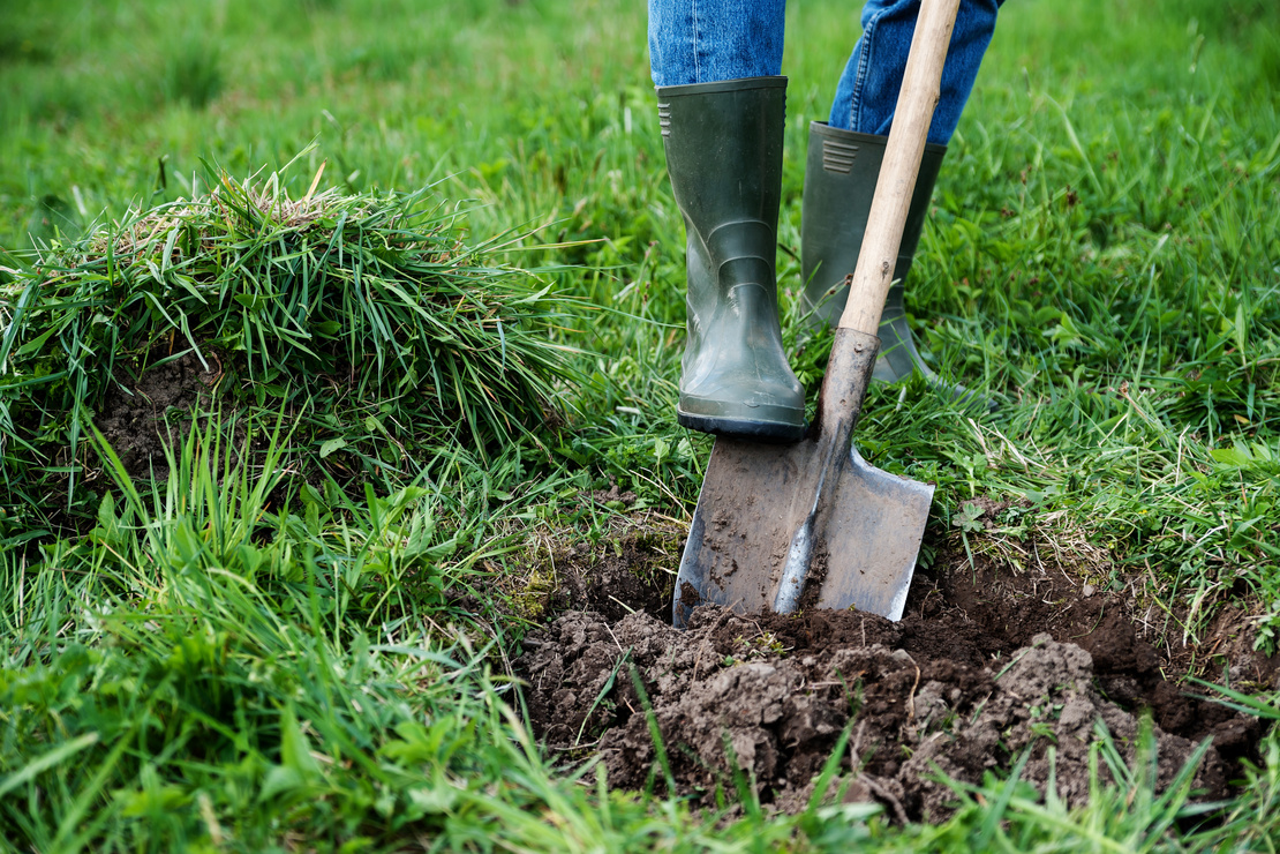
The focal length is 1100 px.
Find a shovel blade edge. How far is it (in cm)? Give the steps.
Location: (780, 510)
Edges: (690, 533), (923, 527)
Size in the image = sqrt((923 - 690)**2 + (533 - 527)**2) = 233 px
Physical size ~ 21.0 cm
Depth = focal length * physical size / size in the image = 1100 * 21.0 / 233 = 99.1 cm
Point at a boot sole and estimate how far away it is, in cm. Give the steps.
Location: (744, 428)
Edges: (676, 419), (803, 435)
Size in the image = sqrt((803 - 676)**2 + (435 - 419)**2) = 128 px
Physical size ~ 11.5 cm
Depth = focal length * physical size / size in the image = 1100 * 11.5 / 128 = 98.8 cm
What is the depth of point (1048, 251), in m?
1.312
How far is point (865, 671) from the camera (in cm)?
84.2
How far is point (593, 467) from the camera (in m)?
1.085
